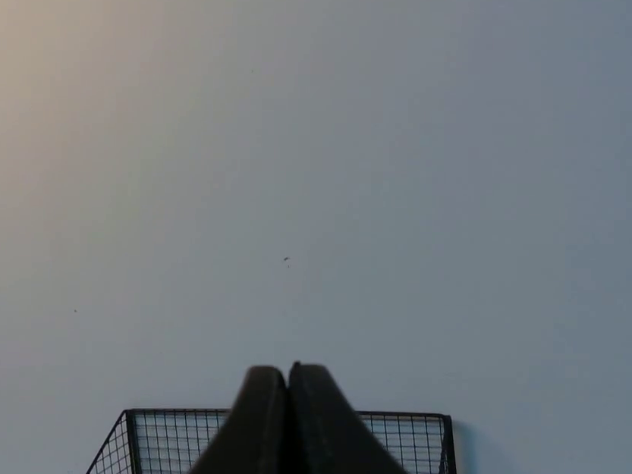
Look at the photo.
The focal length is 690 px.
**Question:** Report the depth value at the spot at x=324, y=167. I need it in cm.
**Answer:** 62.0 centimeters

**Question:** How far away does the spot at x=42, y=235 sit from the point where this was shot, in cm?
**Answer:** 69.3 centimeters

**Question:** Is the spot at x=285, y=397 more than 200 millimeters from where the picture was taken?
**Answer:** no

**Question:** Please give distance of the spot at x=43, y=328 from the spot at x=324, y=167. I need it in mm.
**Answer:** 351 millimeters

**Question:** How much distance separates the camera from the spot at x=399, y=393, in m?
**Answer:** 0.653 meters

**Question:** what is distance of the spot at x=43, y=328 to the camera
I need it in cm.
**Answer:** 71.6 centimeters

